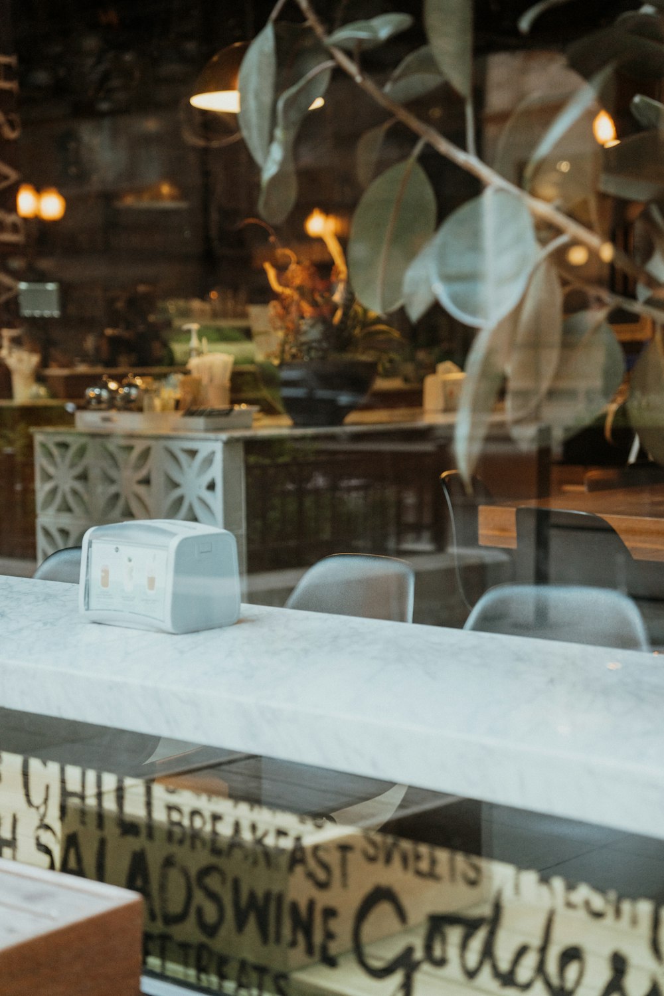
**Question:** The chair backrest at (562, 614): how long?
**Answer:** Somewhere around 38.9 centimeters.

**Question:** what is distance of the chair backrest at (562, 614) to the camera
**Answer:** Roughly 414.3 centimeters from the viewpoint.

